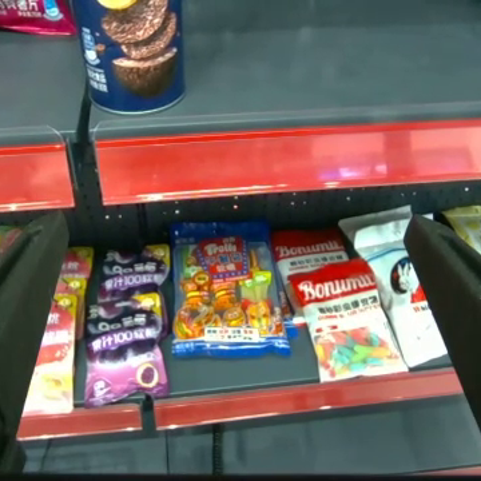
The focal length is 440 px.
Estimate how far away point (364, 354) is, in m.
0.61
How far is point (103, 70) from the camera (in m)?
0.27
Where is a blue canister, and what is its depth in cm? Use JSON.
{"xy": [134, 54], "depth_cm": 25.6}
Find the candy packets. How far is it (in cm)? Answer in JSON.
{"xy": [227, 294], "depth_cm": 64.8}
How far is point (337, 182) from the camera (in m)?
0.29
